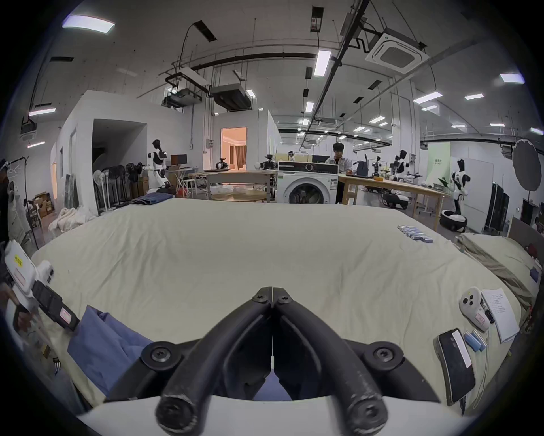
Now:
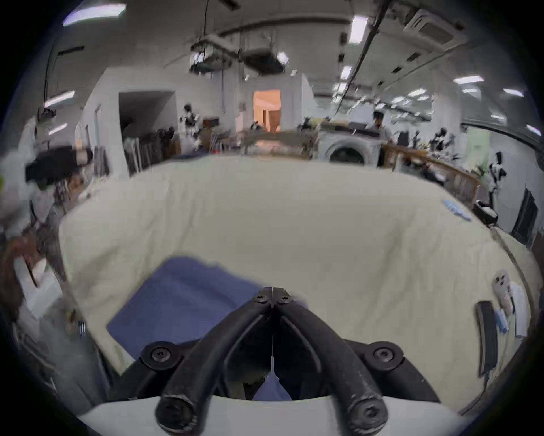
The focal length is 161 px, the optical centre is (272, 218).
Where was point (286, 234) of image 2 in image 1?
[224, 292]
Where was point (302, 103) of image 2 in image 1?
[267, 139]
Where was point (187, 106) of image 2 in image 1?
[156, 142]
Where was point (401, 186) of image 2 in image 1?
[356, 221]
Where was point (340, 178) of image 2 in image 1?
[292, 221]
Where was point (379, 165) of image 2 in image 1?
[338, 199]
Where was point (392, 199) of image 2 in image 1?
[343, 238]
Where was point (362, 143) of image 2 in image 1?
[320, 179]
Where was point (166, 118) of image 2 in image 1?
[136, 151]
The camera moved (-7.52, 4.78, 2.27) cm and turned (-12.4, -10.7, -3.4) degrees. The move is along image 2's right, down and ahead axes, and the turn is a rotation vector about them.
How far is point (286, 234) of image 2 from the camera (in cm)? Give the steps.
Match in image 1: (224, 292)
Lens distortion: too large to triangulate
Estimated depth ~ 32.5 cm
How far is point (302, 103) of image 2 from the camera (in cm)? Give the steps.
Match in image 1: (267, 139)
Lens distortion: too large to triangulate
Estimated depth ~ 525.5 cm
